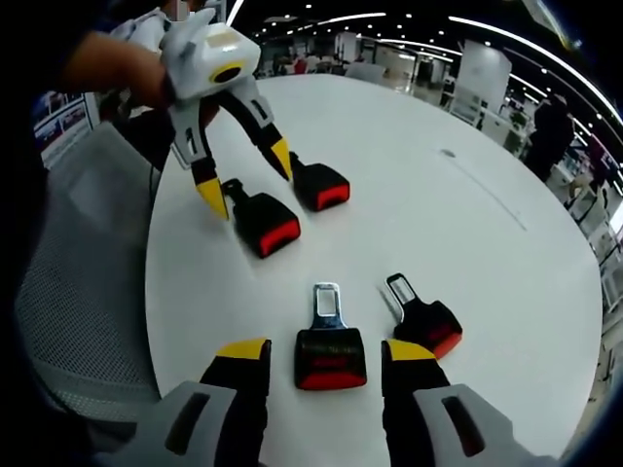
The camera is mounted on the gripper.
Tell me: pixel column 163, row 348 or pixel column 234, row 228, which is nearer the camera? pixel column 163, row 348
Tell me: pixel column 320, row 66 or pixel column 203, row 319, which is nearer the camera? pixel column 203, row 319
Tell me: pixel column 486, row 191 or pixel column 320, row 233, which is nearer the camera? pixel column 320, row 233
Find out if pixel column 433, row 130 is farther than 22cm from the camera
Return a boolean. true
Distance, pixel column 486, row 191 to pixel column 163, row 348? In centimeters, please. 56.1cm
